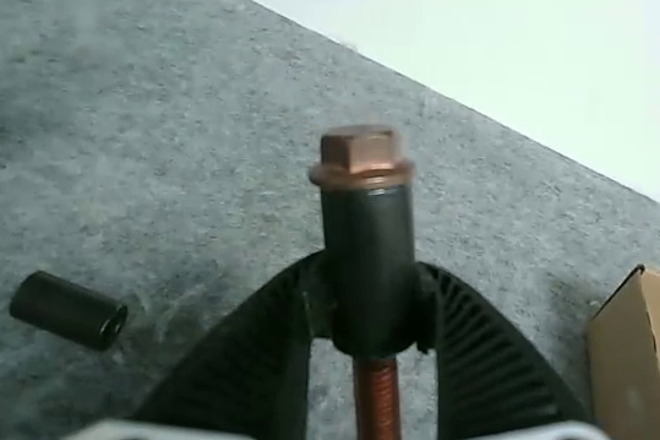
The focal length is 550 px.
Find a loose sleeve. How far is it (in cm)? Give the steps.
Location: (65, 309)
Edge pixels: (17, 289), (120, 331)
Span in the image = sqrt((120 - 17)^2 + (331 - 289)^2) = 111 px
Actual span ≈ 3.7 cm
Depth = focal length * actual span / span in the image = 550 * 3.7 / 111 = 18.3 cm
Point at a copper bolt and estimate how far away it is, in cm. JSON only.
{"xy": [358, 153], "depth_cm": 10.9}
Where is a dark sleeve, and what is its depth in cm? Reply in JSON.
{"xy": [365, 257], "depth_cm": 10.9}
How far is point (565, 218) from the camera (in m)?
0.371
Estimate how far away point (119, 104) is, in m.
0.306
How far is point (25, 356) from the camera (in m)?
0.186
